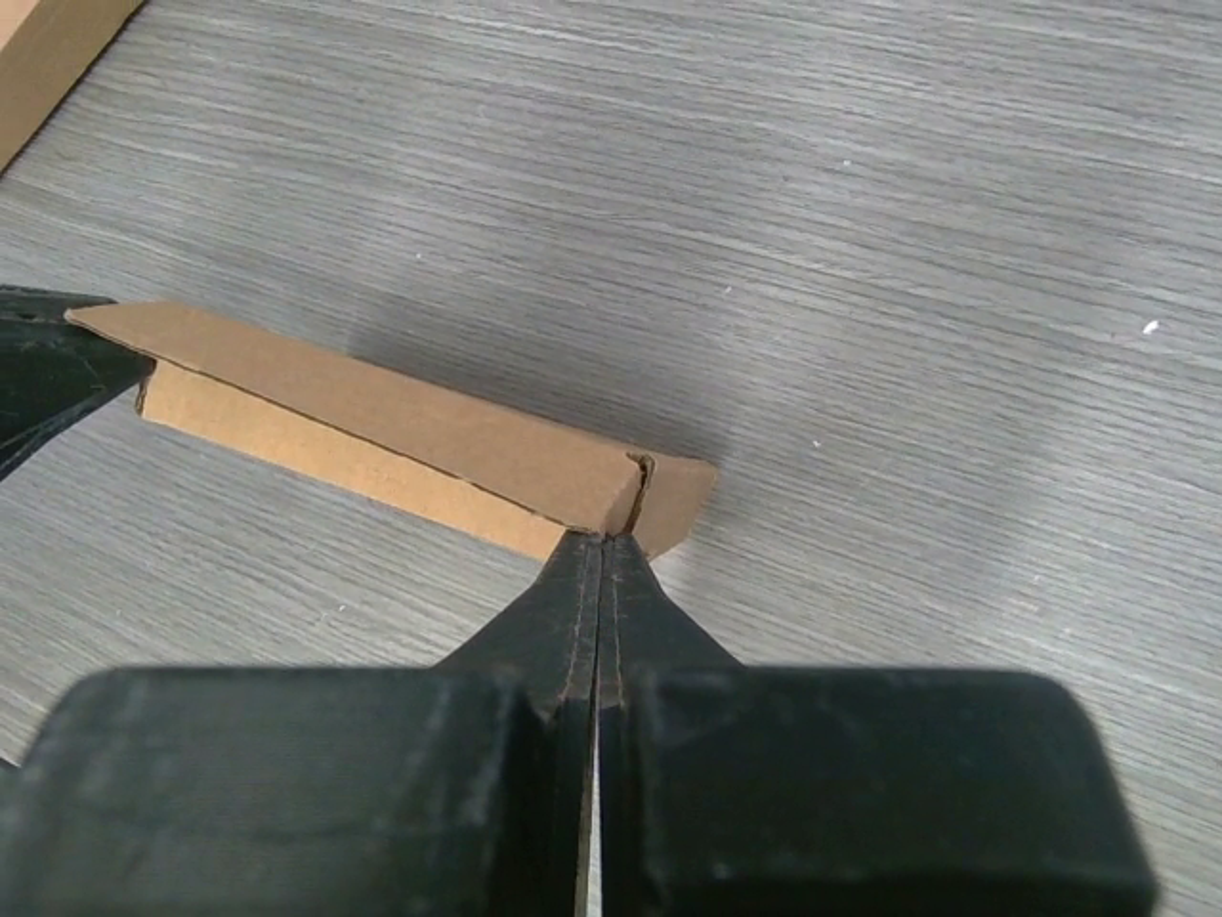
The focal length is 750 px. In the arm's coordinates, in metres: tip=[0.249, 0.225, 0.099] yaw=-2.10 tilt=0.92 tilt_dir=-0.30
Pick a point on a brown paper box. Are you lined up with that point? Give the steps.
Brown paper box: at (506, 476)
Going straight down, the gripper lands at: (659, 529)
Error right in the image ≈ -0.018 m
Error up in the image ≈ 0.014 m
Image right, in the arm's axes = (cos(yaw), sin(yaw)) = (cos(-2.10), sin(-2.10)) = (-0.505, -0.863)
Image up, in the arm's axes = (-sin(yaw), cos(yaw)) = (0.863, -0.505)
Move = error right * image right + error up * image up = -0.018 * (-0.505, -0.863) + 0.014 * (0.863, -0.505) = (0.021, 0.008) m
Goal = tip + move = (0.249, 0.225) + (0.021, 0.008) = (0.270, 0.233) m
Distance to move = sqrt(0.021^2 + 0.008^2) = 0.022 m
Lined up (within 0.02 m)? 0.022 >= 0.02, so no
